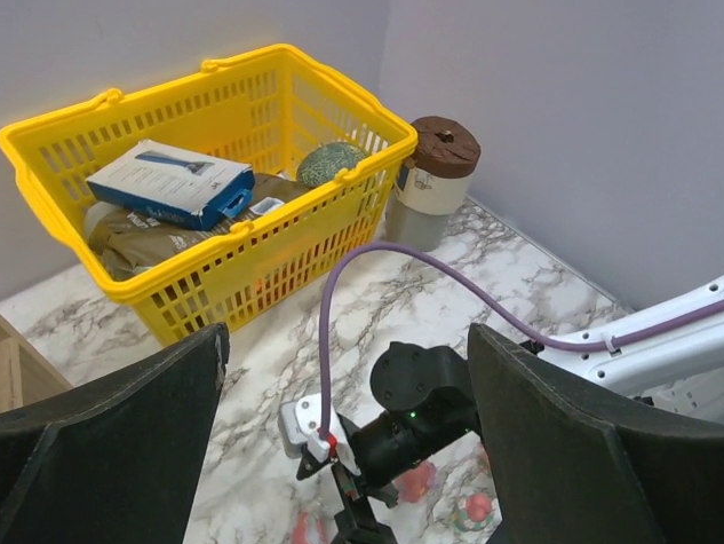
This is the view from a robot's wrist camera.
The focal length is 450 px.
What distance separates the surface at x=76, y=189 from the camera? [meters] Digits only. 0.64
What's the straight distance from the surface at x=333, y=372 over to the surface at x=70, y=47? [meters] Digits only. 0.54
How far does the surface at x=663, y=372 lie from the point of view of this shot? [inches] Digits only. 13
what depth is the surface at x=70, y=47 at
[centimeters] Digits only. 55
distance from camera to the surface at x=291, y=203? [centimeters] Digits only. 53
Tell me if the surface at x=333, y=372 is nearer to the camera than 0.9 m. Yes
